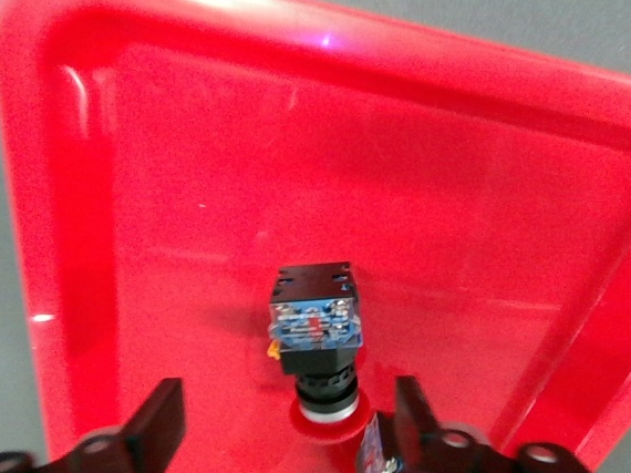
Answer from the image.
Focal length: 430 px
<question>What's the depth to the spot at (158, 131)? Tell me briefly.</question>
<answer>Along the camera's viewing axis, the spot at (158, 131) is 16.3 centimetres out.</answer>
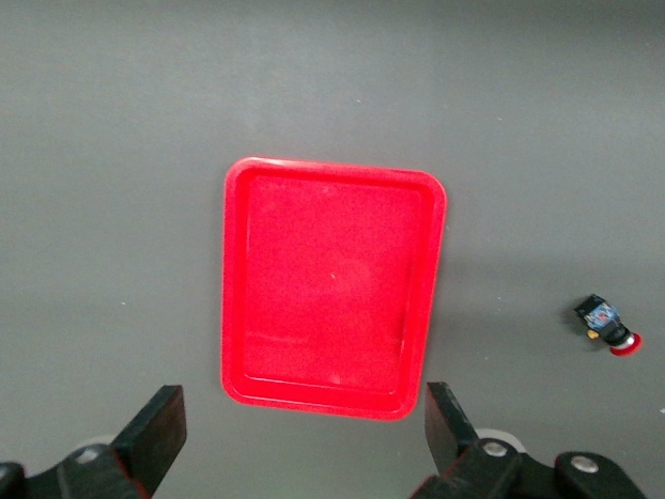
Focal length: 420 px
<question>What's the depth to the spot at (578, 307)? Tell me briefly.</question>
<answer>Along the camera's viewing axis, the spot at (578, 307) is 52.7 centimetres out.</answer>
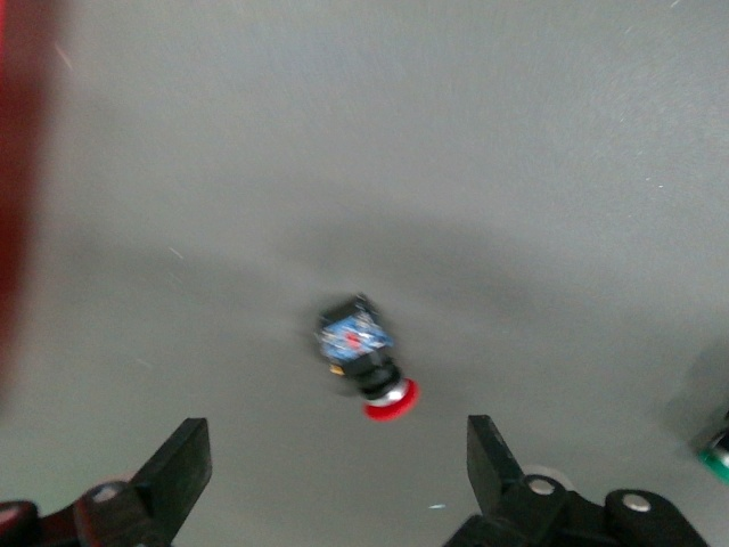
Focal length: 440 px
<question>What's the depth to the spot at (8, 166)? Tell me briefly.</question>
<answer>Along the camera's viewing axis, the spot at (8, 166) is 24.4 centimetres out.</answer>
